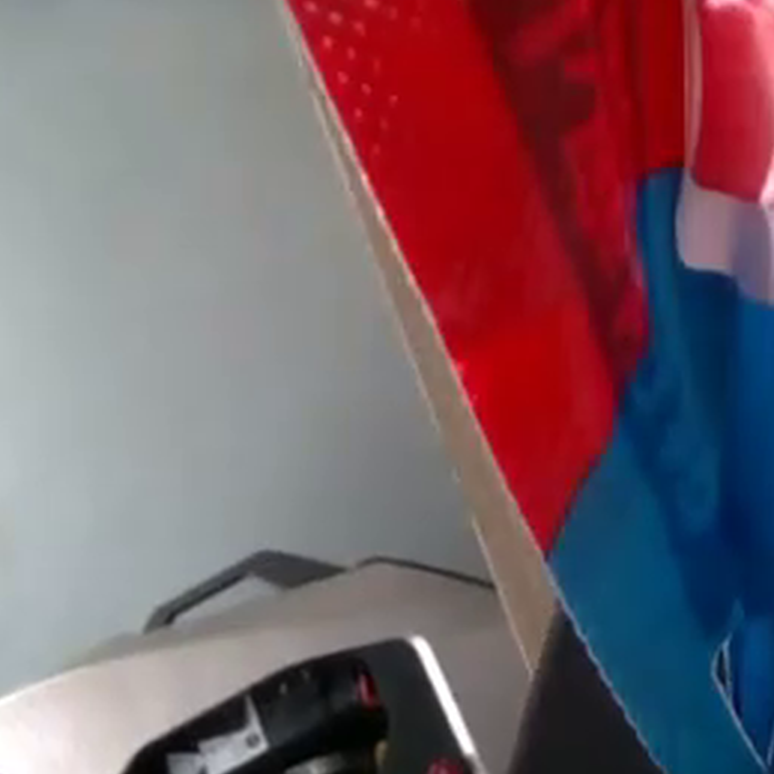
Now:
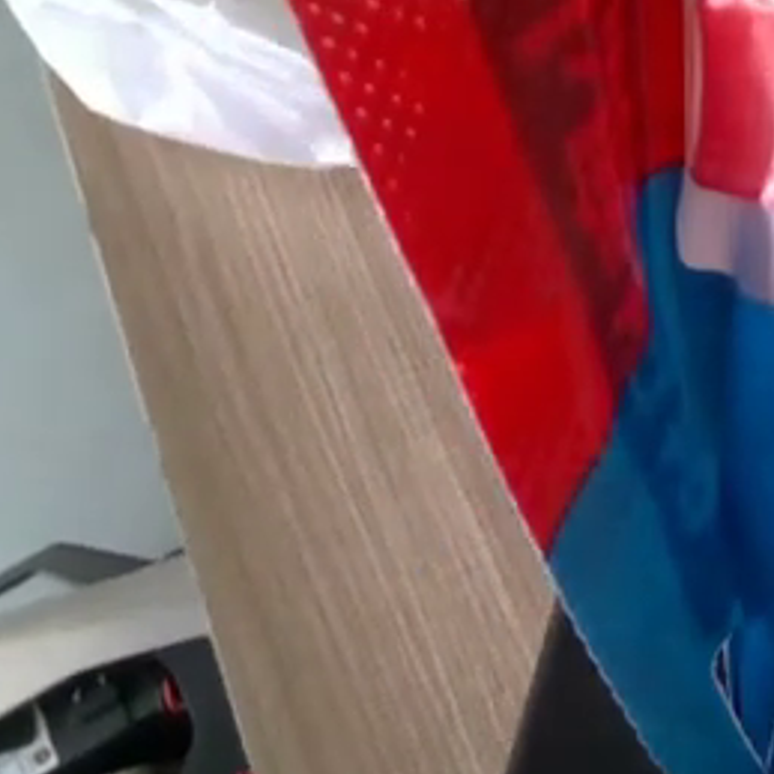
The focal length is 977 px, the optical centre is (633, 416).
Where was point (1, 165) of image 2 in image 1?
[166, 157]
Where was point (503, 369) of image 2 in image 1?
on the gripper
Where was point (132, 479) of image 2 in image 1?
[277, 418]
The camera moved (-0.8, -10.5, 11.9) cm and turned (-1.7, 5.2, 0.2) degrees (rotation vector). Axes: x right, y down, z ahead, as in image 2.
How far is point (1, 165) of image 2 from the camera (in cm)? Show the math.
Same point in image 1: (166, 157)
Lens distortion: small
With the camera's turn undone = (166, 157) rotated by (1.7, -5.2, -0.2) degrees = (46, 114)
Disparity in y = 114 - 165 = -51 px
Pixels from centre = 114 - 416 = -302 px
Depth = (focal length · move down - pixels from centre · move ahead) / disparity = (977 · (-10.5) - (-302) · 11.9) / (-51) = (-10258.5 - (-3593.8)) / (-51) = -6664.7 / (-51) = 130.7 cm
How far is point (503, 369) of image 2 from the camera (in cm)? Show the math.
Same point in image 1: it moves with the camera, so can't triangulate
Estimated depth ≈ 5.3 cm
